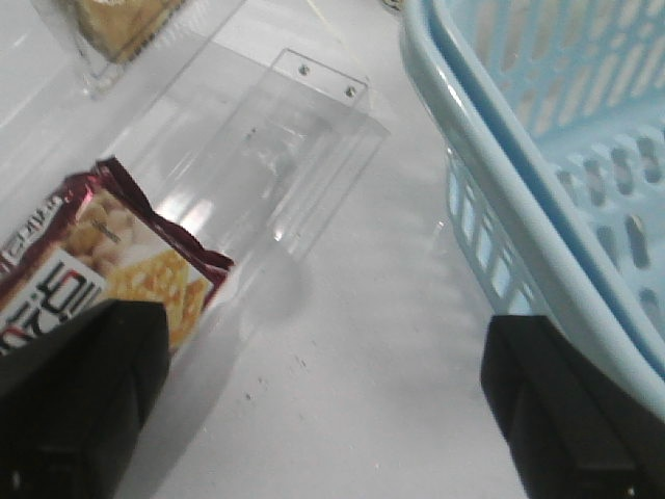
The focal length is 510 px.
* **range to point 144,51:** 30.3cm
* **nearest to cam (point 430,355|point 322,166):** point 430,355
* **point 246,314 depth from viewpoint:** 35.4cm
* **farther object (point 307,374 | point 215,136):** point 215,136
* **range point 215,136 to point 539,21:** 25.8cm
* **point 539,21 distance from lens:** 26.6cm
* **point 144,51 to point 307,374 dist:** 22.3cm
